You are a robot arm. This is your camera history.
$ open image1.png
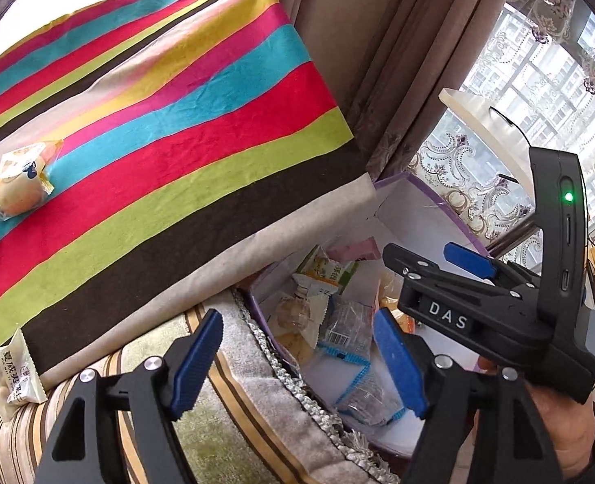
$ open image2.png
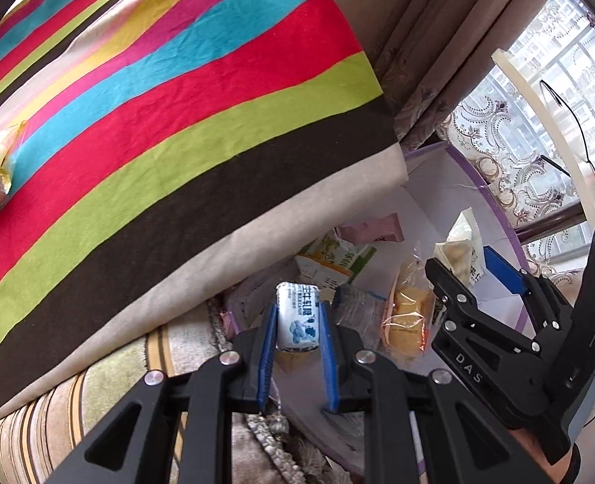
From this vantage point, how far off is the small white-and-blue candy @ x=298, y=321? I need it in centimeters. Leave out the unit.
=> 11.3
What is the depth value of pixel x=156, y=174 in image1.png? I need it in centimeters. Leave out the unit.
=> 20.0
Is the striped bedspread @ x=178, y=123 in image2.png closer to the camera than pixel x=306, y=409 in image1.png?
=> no
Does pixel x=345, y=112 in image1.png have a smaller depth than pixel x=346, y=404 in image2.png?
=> no
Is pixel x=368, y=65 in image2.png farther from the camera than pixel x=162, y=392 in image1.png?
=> yes
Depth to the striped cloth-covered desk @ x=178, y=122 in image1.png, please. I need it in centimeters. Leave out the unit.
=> 23.9
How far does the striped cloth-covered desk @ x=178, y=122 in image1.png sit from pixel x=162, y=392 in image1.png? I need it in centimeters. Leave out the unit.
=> 27.2
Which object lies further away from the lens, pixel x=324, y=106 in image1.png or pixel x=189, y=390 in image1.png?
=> pixel x=324, y=106 in image1.png
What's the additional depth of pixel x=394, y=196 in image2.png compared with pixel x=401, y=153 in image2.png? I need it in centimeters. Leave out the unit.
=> 15.4
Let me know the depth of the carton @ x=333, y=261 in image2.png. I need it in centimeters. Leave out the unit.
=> 26.2
